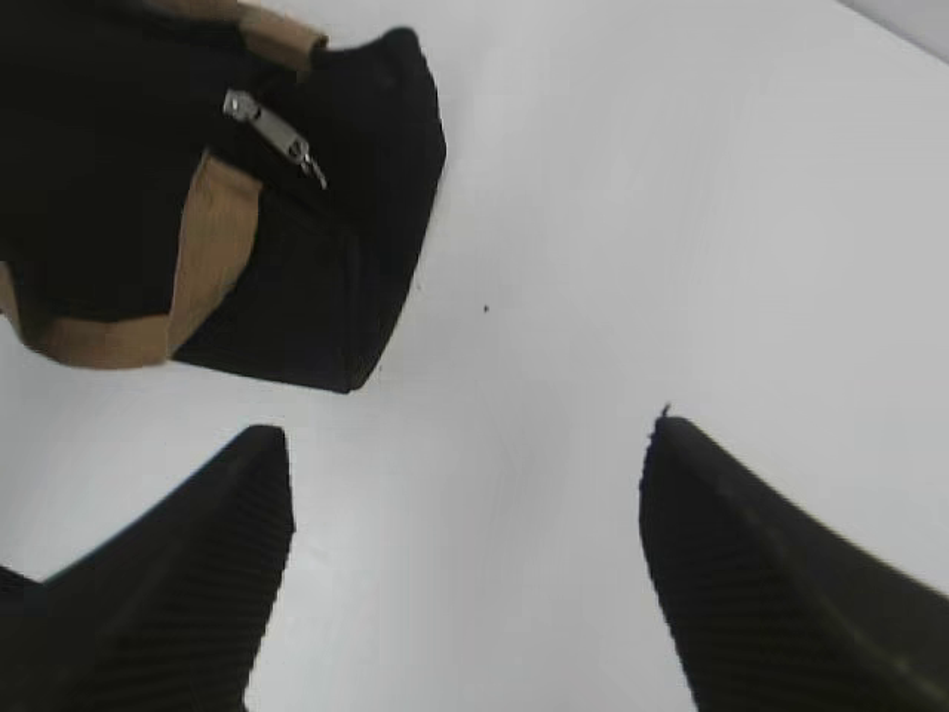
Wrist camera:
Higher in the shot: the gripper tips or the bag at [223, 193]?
the bag at [223, 193]
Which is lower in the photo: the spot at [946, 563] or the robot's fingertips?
the spot at [946, 563]
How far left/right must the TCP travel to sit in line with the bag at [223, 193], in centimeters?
8 cm to the left
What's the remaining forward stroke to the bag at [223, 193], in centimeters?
15 cm
